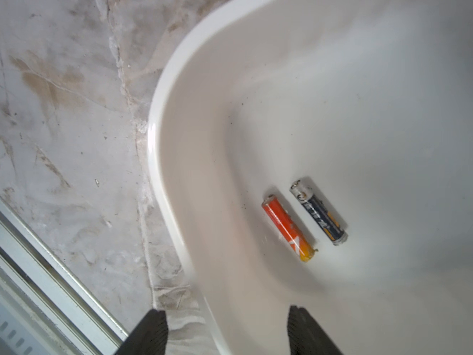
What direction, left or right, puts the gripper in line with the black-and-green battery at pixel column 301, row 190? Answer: right
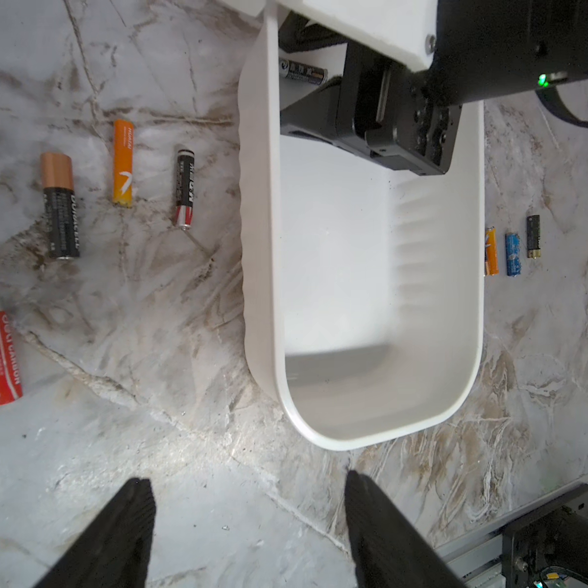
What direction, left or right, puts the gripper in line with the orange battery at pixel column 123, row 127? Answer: left
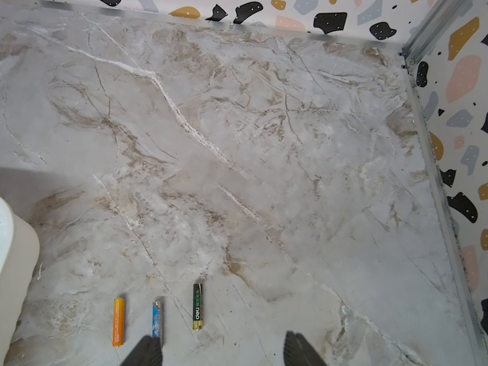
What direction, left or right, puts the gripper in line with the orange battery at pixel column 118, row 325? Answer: left
